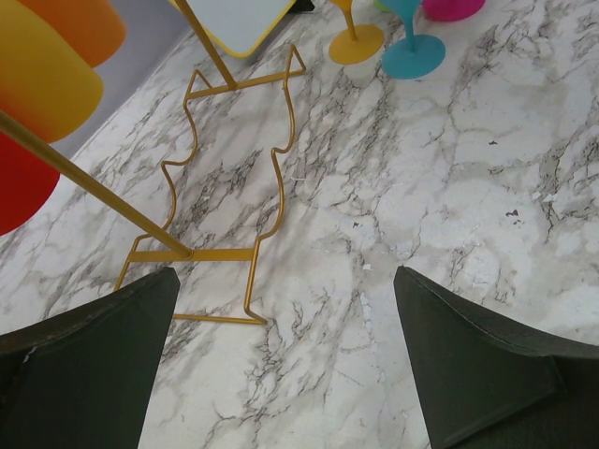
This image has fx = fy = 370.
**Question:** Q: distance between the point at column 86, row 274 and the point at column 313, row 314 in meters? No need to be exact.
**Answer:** Roughly 0.31m in a straight line.

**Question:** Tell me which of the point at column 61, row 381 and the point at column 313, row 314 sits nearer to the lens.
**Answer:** It's the point at column 61, row 381.

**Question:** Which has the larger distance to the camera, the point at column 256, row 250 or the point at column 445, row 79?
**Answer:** The point at column 445, row 79 lies farther out.

